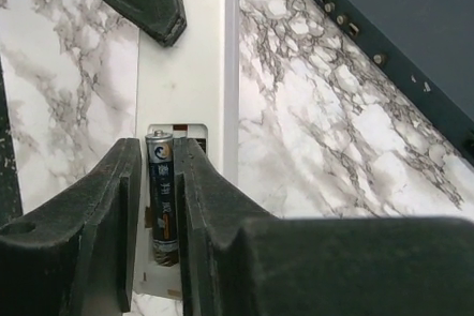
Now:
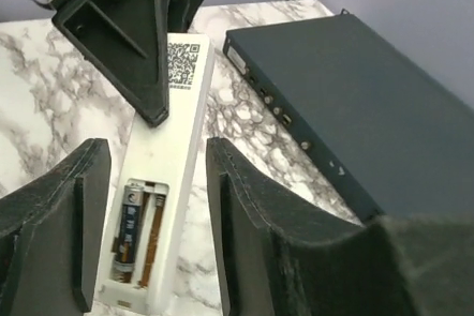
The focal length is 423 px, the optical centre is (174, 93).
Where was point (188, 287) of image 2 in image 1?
hidden
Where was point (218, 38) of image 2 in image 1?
out of view
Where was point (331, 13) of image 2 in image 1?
out of view
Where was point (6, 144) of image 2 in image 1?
[33, 91]
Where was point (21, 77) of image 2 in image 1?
[44, 15]
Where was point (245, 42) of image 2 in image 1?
out of view
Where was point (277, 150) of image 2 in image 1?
[343, 67]
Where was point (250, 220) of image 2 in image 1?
on the gripper
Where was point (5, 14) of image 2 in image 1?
out of view
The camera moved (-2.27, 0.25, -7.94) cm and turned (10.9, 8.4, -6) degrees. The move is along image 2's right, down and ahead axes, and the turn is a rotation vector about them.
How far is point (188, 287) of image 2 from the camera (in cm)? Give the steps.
Match in image 1: hidden, so can't triangulate
Estimated depth ~ 42.0 cm
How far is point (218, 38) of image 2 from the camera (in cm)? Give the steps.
Match in image 1: out of view, so can't triangulate
Estimated depth ~ 76.2 cm
